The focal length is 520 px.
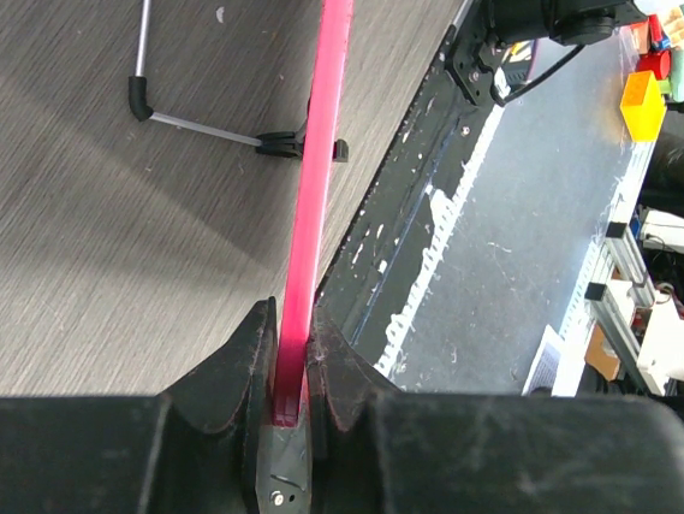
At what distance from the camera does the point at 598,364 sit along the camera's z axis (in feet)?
2.993

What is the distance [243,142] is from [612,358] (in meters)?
0.839

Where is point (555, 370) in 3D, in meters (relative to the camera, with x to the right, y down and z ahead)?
(0.314, 0.167, 0.799)

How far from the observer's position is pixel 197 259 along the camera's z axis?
0.347 m

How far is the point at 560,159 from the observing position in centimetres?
73.2

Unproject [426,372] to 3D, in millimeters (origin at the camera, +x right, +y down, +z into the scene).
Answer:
(87, 121, 557)

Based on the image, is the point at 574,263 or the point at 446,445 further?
the point at 574,263

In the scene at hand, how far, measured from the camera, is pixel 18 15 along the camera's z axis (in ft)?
0.832

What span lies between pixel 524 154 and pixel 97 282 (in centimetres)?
53.3

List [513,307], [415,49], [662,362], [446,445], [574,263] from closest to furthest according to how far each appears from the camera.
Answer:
[446,445] < [415,49] < [513,307] < [574,263] < [662,362]

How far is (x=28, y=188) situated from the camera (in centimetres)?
26.6

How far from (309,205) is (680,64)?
1.058 meters

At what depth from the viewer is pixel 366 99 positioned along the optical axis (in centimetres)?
44.8

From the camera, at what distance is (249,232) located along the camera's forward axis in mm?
375

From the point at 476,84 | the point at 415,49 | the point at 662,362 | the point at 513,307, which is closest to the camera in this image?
the point at 415,49

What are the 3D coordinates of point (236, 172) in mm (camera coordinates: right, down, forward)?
(-75, -60, 362)

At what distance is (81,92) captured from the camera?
0.280 metres

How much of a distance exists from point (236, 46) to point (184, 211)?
120 mm

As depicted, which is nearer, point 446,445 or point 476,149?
point 446,445

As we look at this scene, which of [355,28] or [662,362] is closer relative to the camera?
[355,28]

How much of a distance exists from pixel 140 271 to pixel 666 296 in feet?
3.537

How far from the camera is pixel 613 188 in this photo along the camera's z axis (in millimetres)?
886

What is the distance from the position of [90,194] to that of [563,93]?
2.096ft
